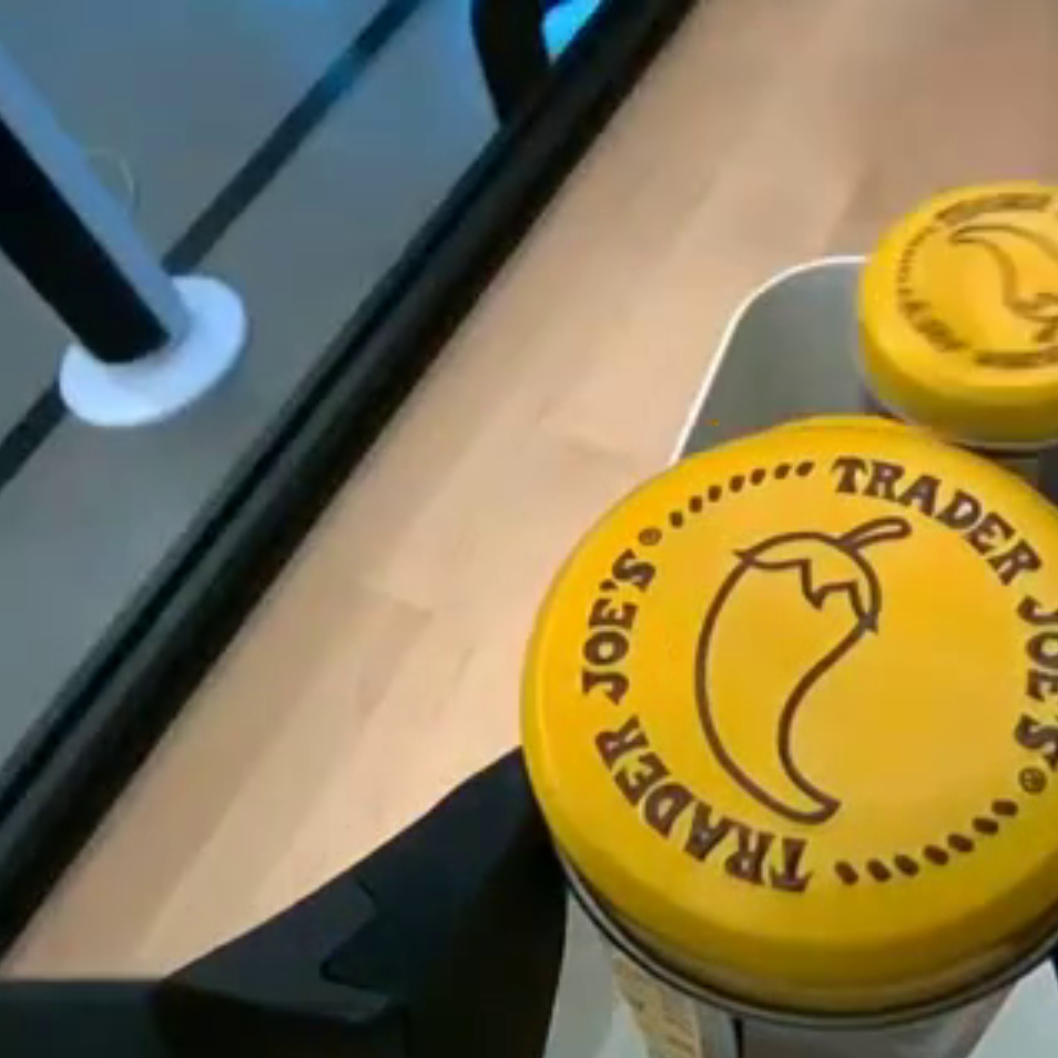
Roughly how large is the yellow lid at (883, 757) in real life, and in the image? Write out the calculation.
Actual span: about 4.8 cm
Edges: (614, 511), (1053, 913)
Span in the image = sqrt((1053 - 614)^2 + (913 - 511)^2) = 595 px
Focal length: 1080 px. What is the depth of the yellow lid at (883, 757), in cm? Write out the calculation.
Distance from the camera = focal length * actual span / span in the image = 1080 * 4.8 / 595 = 8.7 cm
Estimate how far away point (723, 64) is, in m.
0.398
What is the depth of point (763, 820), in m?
0.078
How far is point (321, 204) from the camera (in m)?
1.812
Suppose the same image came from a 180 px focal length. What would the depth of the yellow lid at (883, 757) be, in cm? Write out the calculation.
Distance from the camera = focal length * actual span / span in the image = 180 * 4.8 / 595 = 1.5 cm
